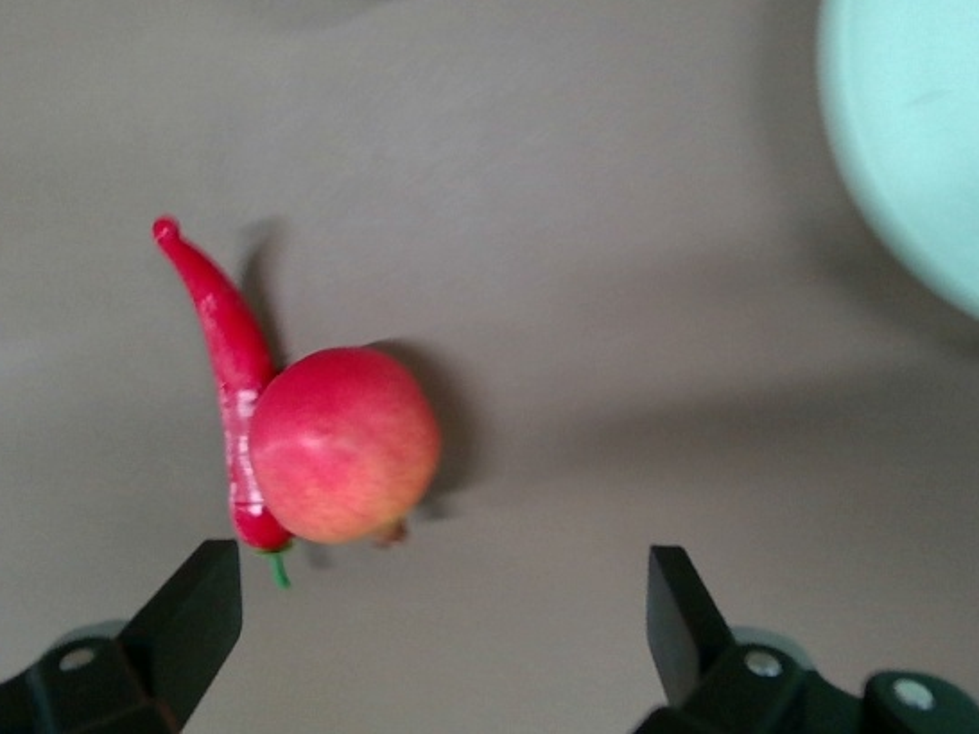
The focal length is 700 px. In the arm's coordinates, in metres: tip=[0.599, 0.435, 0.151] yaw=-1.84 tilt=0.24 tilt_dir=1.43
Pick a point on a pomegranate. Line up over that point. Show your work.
Pomegranate: at (346, 442)
Going straight down, the gripper lands at: (546, 391)
Gap right in the picture ≈ -0.063 m
Gap up in the picture ≈ -0.003 m
Picture right, in the arm's axes = (cos(yaw), sin(yaw)) = (cos(-1.84), sin(-1.84)) = (-0.266, -0.964)
Picture up, in the arm's axes = (-sin(yaw), cos(yaw)) = (0.964, -0.266)
Move = gap right × picture right + gap up × picture up = -0.063 × (-0.266, -0.964) + (-0.003) × (0.964, -0.266) = (0.014, 0.062) m
Goal = tip + move = (0.599, 0.435) + (0.014, 0.062) = (0.613, 0.497) m
Length of the move = √(0.014² + 0.062²) = 0.064 m
Lined up to begin with (within 0.02 m)? 0.064 ≥ 0.02, so no
